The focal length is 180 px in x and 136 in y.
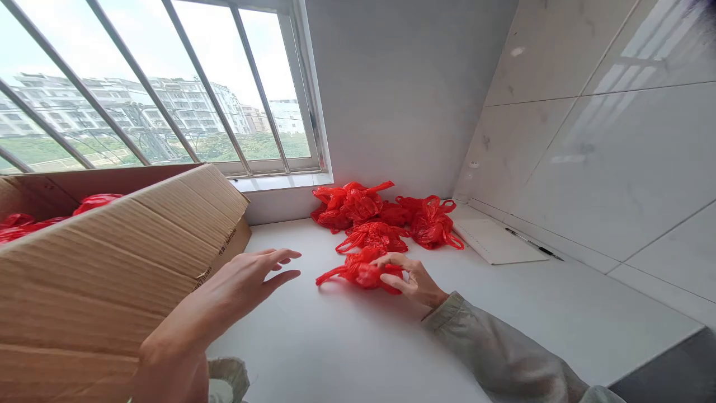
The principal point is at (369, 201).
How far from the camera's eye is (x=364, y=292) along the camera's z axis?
1.187ft

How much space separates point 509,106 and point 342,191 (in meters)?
0.581

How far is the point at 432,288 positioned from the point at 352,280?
5.39 inches

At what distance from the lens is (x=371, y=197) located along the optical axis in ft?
1.681

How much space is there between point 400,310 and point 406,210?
13.38 inches

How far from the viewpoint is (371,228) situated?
1.562 feet

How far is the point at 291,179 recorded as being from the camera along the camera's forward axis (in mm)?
697

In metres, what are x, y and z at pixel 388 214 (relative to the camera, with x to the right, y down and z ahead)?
(0.058, 0.052, 0.537)

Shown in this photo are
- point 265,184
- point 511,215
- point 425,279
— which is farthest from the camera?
point 265,184

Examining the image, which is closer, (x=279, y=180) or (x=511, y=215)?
(x=511, y=215)

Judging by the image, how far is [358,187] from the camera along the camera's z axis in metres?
0.522

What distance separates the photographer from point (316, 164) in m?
0.749

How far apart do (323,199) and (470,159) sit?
0.559 metres

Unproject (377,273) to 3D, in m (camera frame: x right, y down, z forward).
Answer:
(0.013, 0.160, 0.296)

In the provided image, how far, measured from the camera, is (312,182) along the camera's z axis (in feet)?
2.271

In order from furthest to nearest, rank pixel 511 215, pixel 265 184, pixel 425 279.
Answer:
pixel 265 184 → pixel 511 215 → pixel 425 279

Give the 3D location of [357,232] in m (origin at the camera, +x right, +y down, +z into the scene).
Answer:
(-0.032, 0.115, 0.491)

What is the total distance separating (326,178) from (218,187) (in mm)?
338

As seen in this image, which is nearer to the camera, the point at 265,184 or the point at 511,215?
the point at 511,215

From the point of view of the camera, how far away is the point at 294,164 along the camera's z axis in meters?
0.754

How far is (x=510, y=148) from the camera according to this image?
530 mm

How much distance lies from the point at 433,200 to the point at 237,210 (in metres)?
0.516
